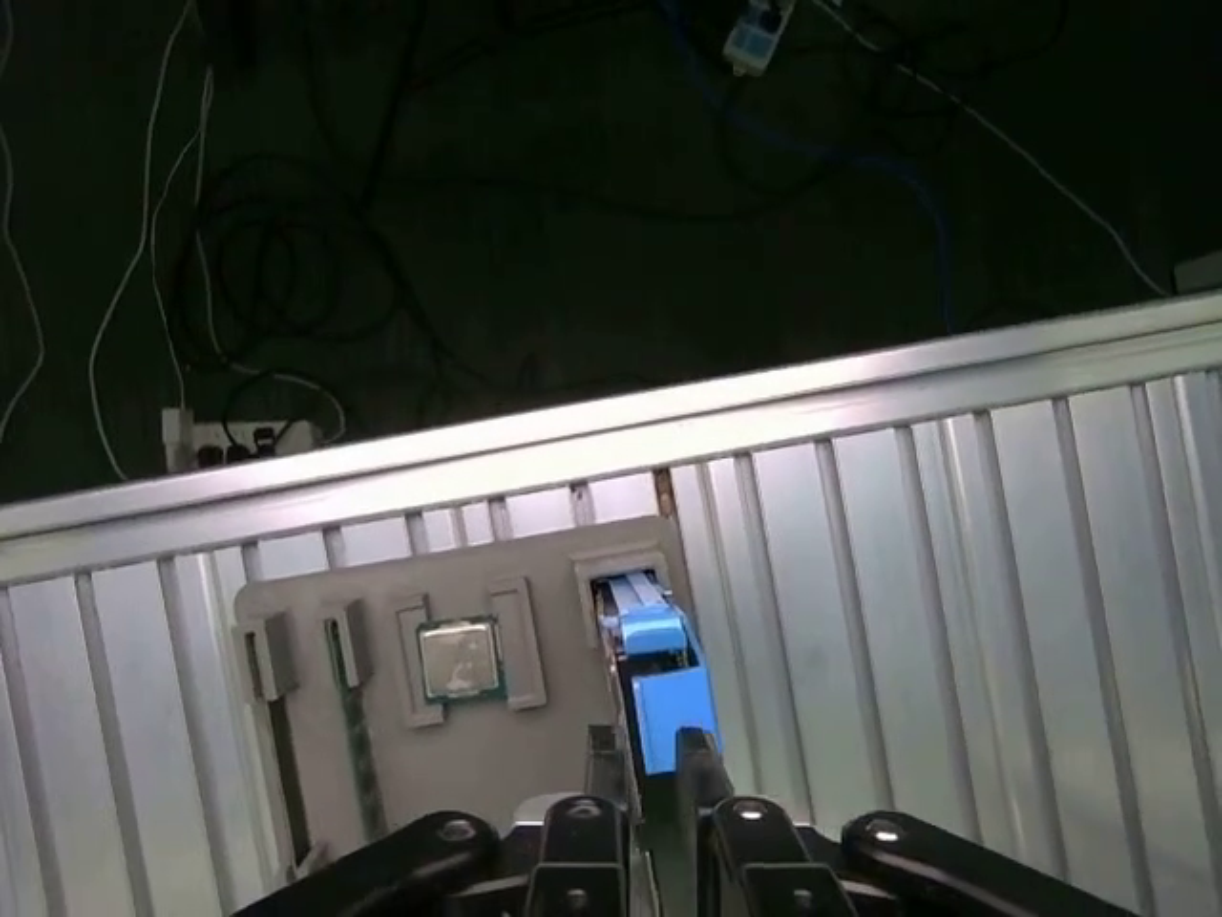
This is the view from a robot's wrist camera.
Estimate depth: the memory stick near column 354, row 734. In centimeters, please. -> It's roughly 33.1 cm from the lens.
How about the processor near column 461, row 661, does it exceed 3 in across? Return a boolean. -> False
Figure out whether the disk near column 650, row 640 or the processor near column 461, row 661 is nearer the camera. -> That's the disk.
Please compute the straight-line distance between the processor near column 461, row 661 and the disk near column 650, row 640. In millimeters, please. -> Best guess: 162 mm.
